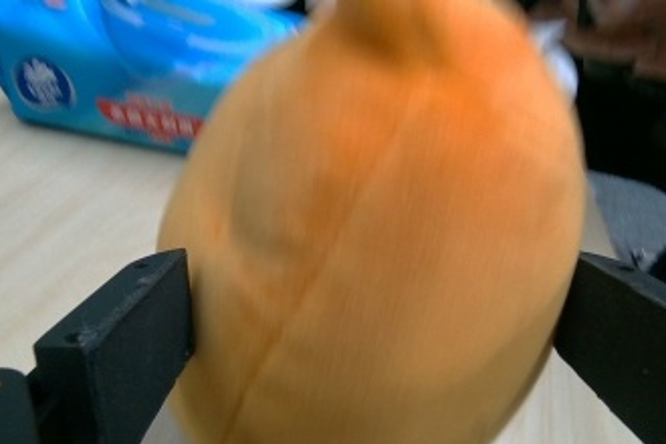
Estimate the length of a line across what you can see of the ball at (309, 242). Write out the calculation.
Physical size ≈ 9.5 cm
Edge pixels: (158, 242), (580, 242)
Apparent size = 580 − 158 = 422 px
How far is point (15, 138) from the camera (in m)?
0.25
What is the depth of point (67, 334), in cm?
6.0
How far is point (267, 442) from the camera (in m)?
0.08
